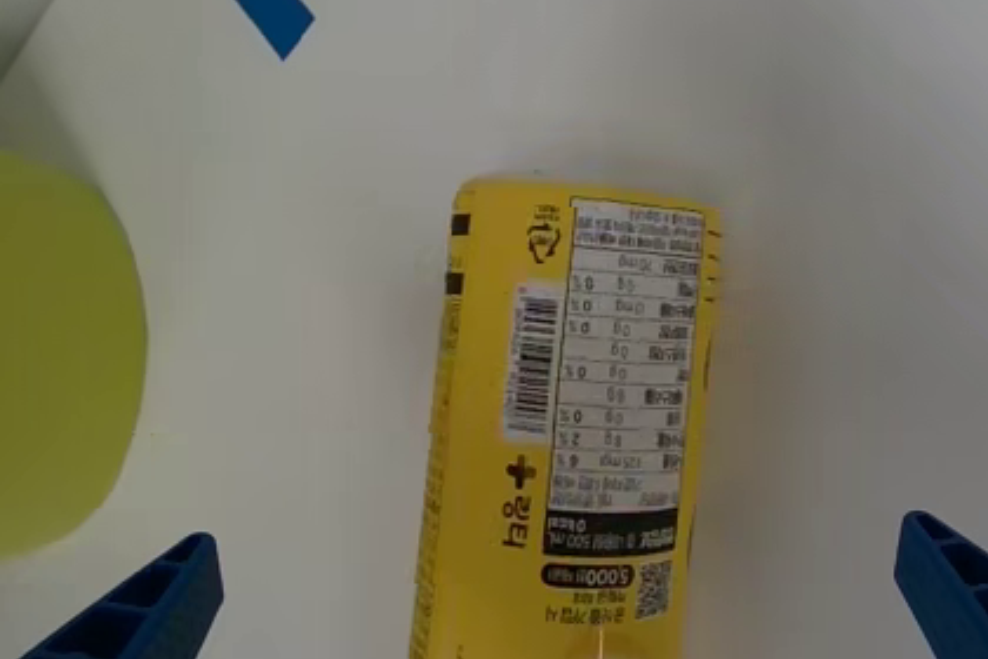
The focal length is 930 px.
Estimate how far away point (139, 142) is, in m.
0.344
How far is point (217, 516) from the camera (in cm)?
31.3
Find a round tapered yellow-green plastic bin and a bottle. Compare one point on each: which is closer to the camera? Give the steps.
Round tapered yellow-green plastic bin: pixel (71, 311), depth ≈ 31.0 cm
Bottle: pixel (575, 368), depth ≈ 18.7 cm
Depths: 18.7 < 31.0
Closer: bottle
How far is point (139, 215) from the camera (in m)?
0.341
